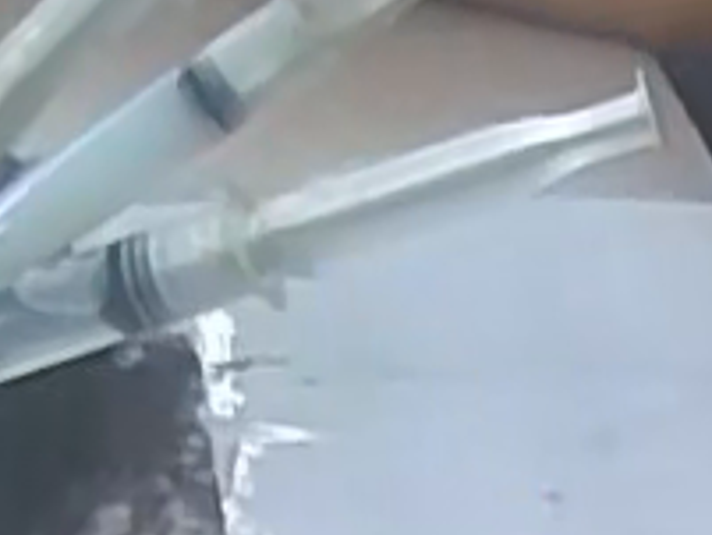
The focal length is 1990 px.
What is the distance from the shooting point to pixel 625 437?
0.397 metres

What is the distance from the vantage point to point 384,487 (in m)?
0.384

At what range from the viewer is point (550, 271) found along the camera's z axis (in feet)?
1.437

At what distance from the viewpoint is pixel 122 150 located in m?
0.366

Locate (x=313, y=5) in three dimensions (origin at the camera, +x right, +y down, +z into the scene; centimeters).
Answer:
(-0.8, -4.7, 36.0)

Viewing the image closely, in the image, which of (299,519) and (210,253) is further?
(299,519)

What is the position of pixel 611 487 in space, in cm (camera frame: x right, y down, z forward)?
(4.8, 4.2, 38.6)

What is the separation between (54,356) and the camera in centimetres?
34.1

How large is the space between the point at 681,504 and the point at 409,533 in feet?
0.172

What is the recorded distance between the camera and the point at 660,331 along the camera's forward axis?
0.426 m

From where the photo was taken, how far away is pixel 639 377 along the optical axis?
16.17 inches

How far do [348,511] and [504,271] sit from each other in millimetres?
82

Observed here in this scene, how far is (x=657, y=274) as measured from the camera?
1.456 feet

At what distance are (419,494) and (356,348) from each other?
0.155ft

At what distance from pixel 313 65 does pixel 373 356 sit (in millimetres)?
78

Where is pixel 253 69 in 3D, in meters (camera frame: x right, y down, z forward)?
(-0.019, -0.036, 0.363)

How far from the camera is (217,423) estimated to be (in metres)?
0.404

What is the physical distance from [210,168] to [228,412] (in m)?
0.061

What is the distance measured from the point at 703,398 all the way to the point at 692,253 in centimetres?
5.5
